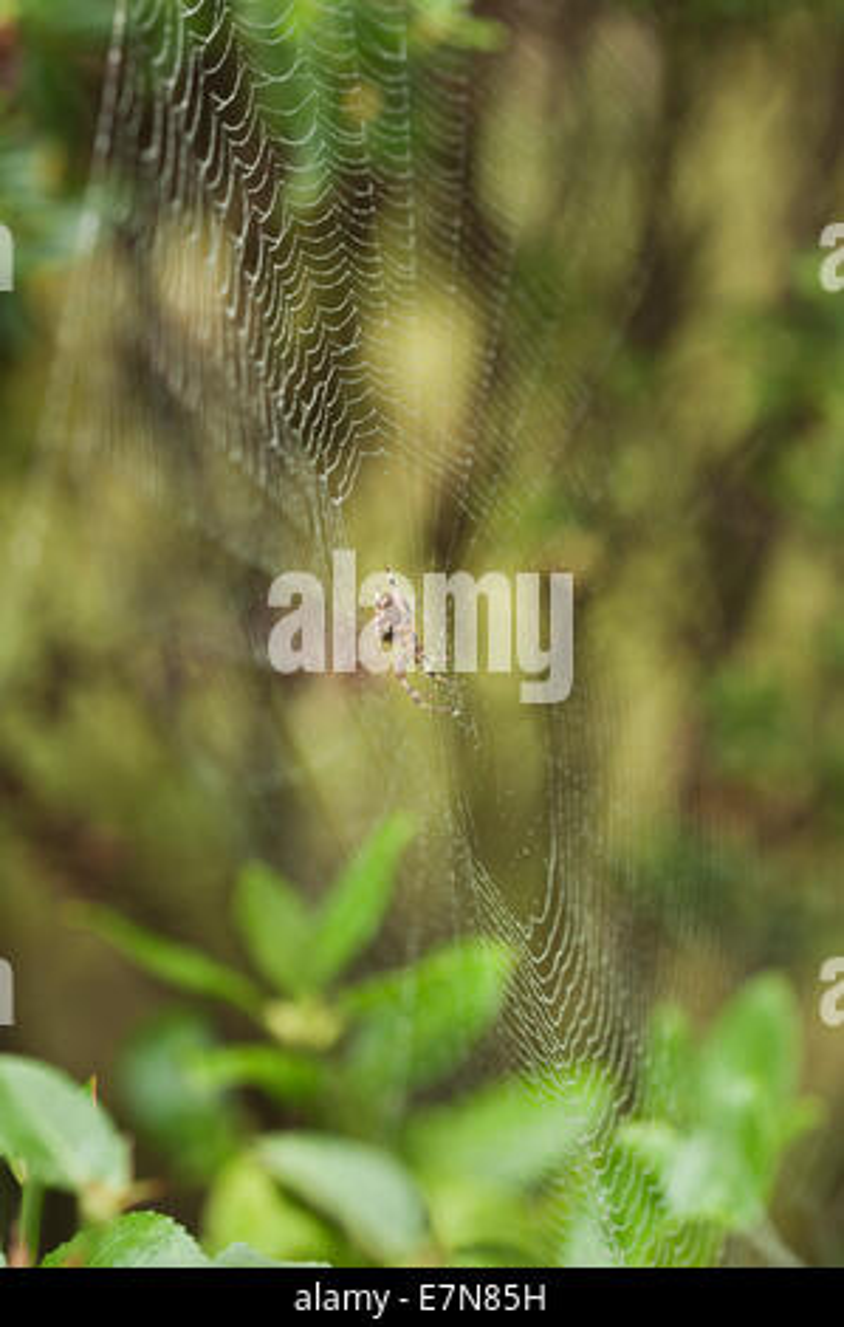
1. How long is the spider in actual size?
Roughly 0.025 meters.
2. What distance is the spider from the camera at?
Around 0.406 meters.
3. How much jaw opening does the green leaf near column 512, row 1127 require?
I'd put it at 0.020 meters.
